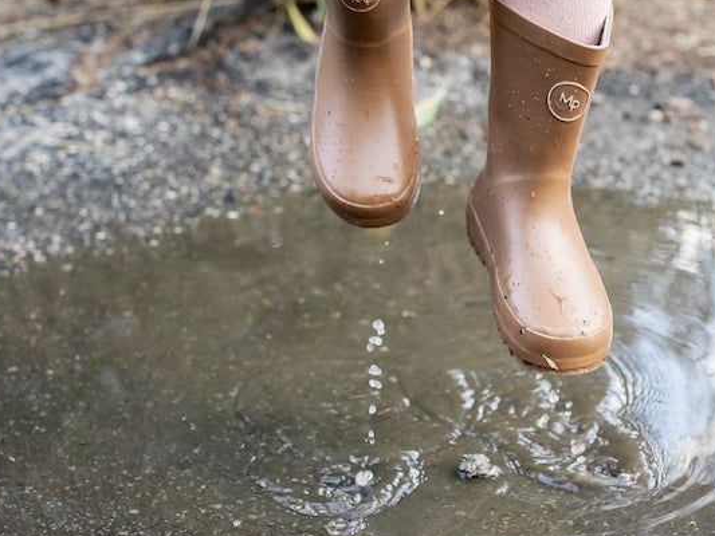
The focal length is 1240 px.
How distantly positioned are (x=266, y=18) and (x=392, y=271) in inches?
44.4

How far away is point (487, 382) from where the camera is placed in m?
1.68

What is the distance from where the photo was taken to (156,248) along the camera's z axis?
2094mm

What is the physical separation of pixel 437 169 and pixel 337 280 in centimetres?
47

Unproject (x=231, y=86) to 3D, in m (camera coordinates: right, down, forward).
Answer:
(-0.27, -0.39, 2.68)

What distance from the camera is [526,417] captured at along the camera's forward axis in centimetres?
160

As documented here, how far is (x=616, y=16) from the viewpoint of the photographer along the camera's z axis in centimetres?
303

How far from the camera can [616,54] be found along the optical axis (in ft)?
9.32

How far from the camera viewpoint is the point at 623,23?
301 centimetres

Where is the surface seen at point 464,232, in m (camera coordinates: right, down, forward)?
(0.19, -0.06, 2.12)

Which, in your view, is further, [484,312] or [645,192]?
[645,192]

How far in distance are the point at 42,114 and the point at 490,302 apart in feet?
3.83

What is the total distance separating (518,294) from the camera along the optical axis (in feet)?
4.82

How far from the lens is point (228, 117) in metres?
2.56

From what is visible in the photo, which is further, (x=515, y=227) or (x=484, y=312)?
(x=484, y=312)

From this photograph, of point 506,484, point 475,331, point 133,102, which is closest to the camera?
point 506,484

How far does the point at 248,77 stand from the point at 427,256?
0.86 metres

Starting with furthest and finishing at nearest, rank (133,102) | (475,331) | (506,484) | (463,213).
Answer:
(133,102)
(463,213)
(475,331)
(506,484)

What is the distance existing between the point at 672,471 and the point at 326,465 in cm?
41

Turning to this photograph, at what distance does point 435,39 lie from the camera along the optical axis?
2.84 meters

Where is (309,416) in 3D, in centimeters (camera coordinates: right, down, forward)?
(-6, 19, 162)

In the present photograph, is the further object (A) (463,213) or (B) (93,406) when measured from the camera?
(A) (463,213)

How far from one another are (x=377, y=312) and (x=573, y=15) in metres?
0.62
